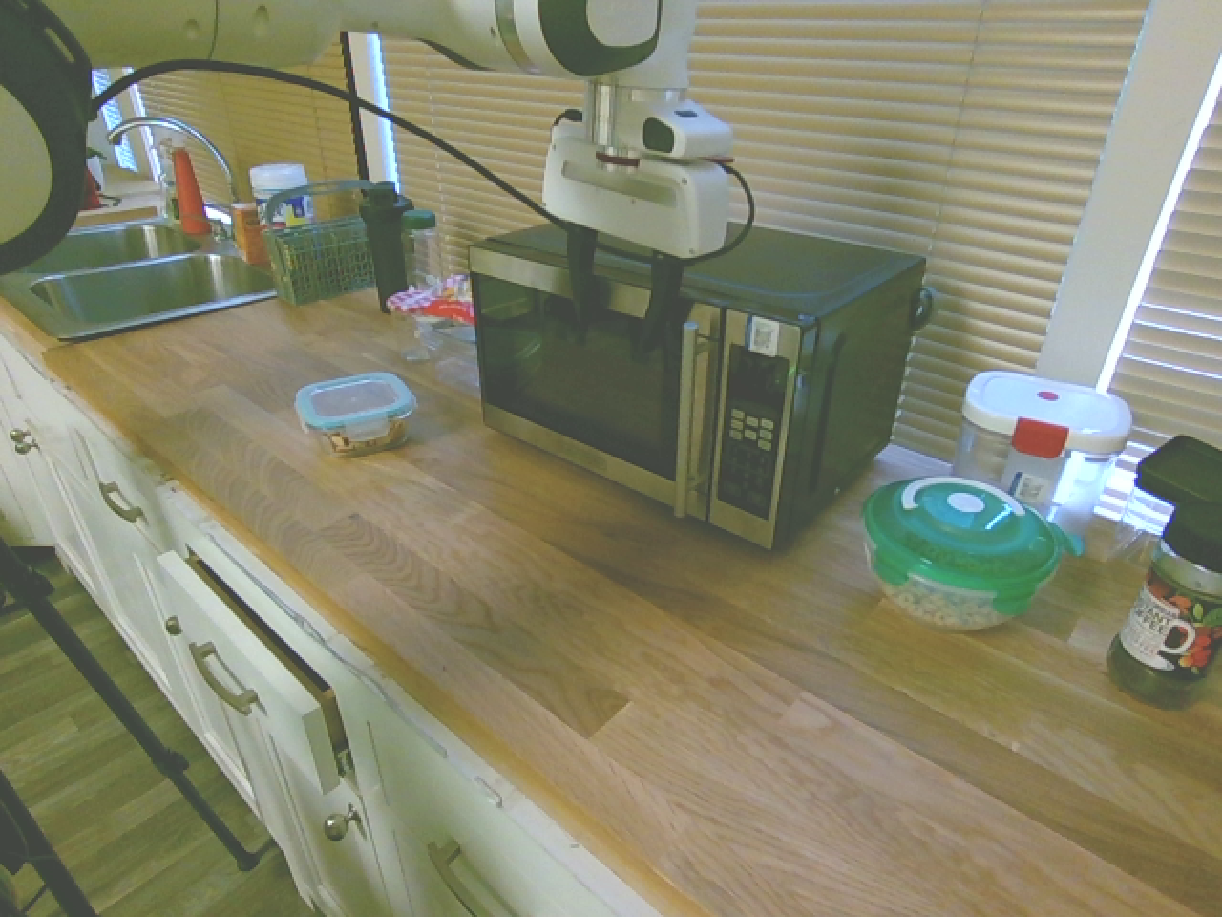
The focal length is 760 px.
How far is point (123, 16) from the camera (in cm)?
33.8
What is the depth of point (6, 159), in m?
0.28
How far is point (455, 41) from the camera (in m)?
0.58
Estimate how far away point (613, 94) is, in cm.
59.7
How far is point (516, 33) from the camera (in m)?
0.53
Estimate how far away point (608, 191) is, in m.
0.67
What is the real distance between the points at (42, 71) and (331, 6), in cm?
15.7
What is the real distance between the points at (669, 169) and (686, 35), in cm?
10.1
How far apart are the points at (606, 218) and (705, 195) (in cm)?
11.4
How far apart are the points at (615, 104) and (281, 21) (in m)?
0.28
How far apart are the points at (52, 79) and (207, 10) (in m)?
0.10
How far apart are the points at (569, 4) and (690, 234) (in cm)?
18.7
